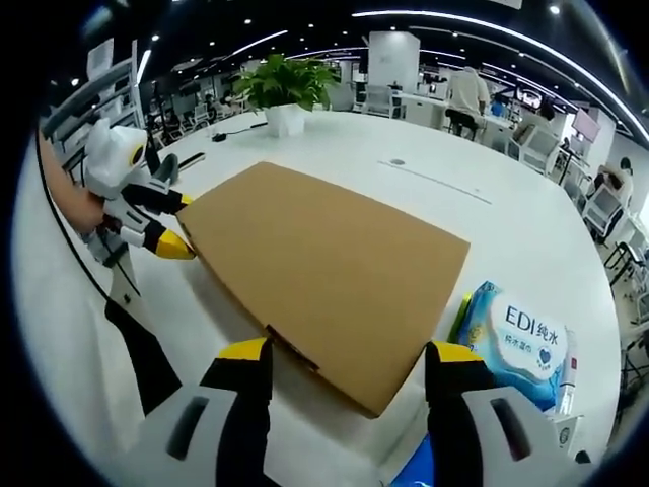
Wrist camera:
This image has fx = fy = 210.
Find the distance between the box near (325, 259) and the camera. 14 cm
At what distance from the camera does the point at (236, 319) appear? 21 cm
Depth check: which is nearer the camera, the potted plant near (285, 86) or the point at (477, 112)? the potted plant near (285, 86)
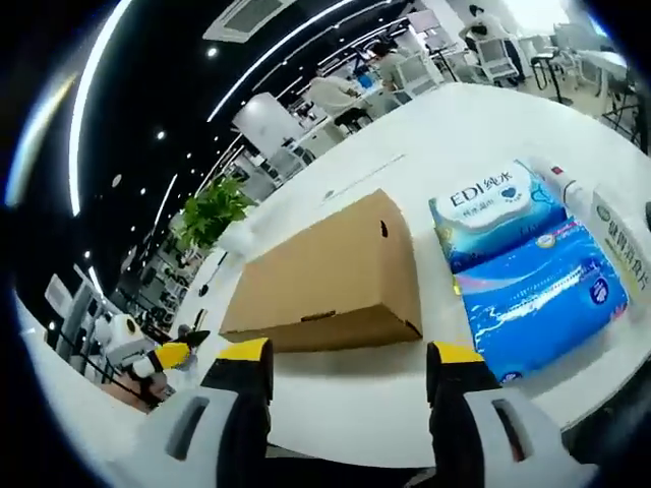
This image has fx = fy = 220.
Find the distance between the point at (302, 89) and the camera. 430 cm
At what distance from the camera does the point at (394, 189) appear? 41 cm
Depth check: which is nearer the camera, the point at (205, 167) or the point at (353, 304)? the point at (353, 304)
